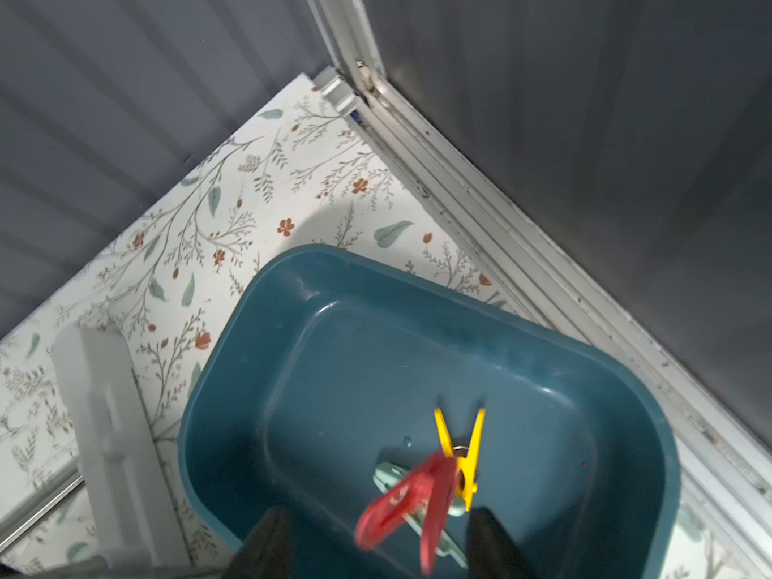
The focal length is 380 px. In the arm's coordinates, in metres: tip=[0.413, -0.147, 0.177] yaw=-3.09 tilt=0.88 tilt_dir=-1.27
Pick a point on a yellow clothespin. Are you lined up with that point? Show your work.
Yellow clothespin: at (465, 462)
Spot straight below the gripper: (453, 501)
Error right in the picture ≈ 0.006 m
Error up in the picture ≈ 0.020 m
Picture right, in the arm's axes = (cos(yaw), sin(yaw)) = (cos(-3.09), sin(-3.09)) = (-0.999, -0.052)
Picture up, in the arm's axes = (-sin(yaw), cos(yaw)) = (0.052, -0.999)
Move = error right × picture right + error up × picture up = 0.006 × (-0.999, -0.052) + 0.020 × (0.052, -0.999) = (-0.005, -0.020) m
Goal = tip + move = (0.413, -0.147) + (-0.005, -0.020) = (0.408, -0.167) m
Length of the move = √((-0.005)² + (-0.020)²) = 0.021 m
Lined up (within 0.02 m)? 0.021 ≥ 0.02, so no
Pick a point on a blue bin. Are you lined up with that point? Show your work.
Blue bin: at (232, 334)
Spot straight below the gripper: (453, 501)
Error right in the picture ≈ -0.131 m
Error up in the picture ≈ 0.091 m
Picture right, in the arm's axes = (cos(yaw), sin(yaw)) = (cos(-3.09), sin(-3.09)) = (-0.999, -0.052)
Picture up, in the arm's axes = (-sin(yaw), cos(yaw)) = (0.052, -0.999)
Move = error right × picture right + error up × picture up = -0.131 × (-0.999, -0.052) + 0.091 × (0.052, -0.999) = (0.136, -0.084) m
Goal = tip + move = (0.413, -0.147) + (0.136, -0.084) = (0.549, -0.231) m
Length of the move = √(0.136² + (-0.084)²) = 0.160 m
Lined up (within 0.02 m)? 0.160 ≥ 0.02, so no
